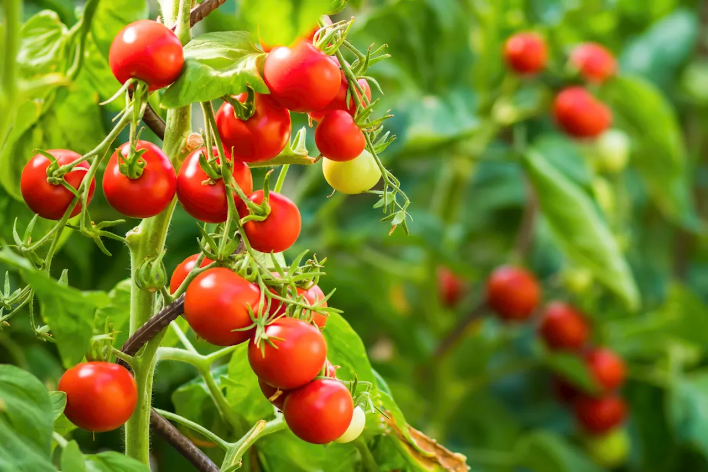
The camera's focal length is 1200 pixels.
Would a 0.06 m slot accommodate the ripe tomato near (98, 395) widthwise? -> Yes
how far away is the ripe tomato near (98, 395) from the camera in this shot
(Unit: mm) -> 496
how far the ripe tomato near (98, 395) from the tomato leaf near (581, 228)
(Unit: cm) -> 40.9
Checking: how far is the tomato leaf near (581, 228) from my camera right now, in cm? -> 80.5
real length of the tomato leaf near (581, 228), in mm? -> 129
